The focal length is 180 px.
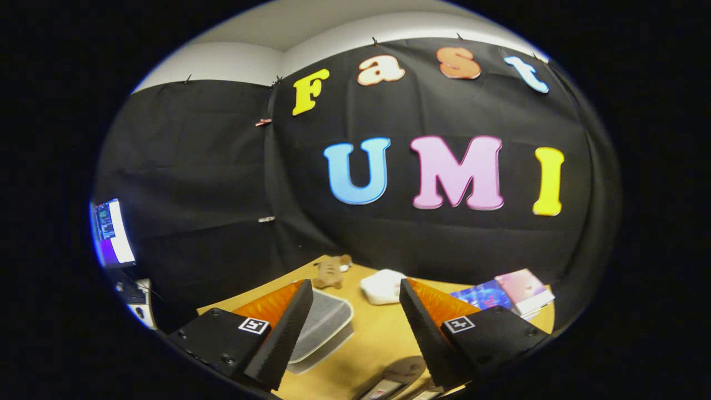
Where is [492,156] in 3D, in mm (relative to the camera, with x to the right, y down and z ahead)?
(491, -215, 523)

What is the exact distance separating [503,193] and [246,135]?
1440 millimetres

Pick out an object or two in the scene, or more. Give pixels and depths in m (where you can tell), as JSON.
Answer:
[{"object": "translucent storage box", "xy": [322, 327], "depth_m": 0.290}, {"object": "small brown plush toy", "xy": [330, 273], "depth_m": 0.683}, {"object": "lit screen", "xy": [111, 230]}, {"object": "shoe", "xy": [397, 375]}, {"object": "wooden table", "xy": [377, 334], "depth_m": 0.396}]

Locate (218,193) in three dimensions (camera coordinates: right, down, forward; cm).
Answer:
(-80.1, -8.9, 80.2)

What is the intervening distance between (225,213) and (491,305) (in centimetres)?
126.5

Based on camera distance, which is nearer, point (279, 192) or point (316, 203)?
point (316, 203)

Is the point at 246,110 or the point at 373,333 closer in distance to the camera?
the point at 373,333

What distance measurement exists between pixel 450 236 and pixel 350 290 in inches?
18.39

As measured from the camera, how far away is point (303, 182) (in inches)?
39.74

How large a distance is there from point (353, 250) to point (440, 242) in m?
0.455

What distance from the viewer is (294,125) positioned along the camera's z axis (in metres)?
0.968

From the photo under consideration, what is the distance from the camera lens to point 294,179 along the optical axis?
3.425ft

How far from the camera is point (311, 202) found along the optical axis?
1006mm

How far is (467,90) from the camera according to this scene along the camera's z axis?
0.487 meters

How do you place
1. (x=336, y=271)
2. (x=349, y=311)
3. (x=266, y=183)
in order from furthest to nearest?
(x=266, y=183)
(x=336, y=271)
(x=349, y=311)

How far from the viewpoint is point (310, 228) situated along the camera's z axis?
1071mm

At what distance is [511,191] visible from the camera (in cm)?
51.1

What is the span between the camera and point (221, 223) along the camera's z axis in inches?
31.79
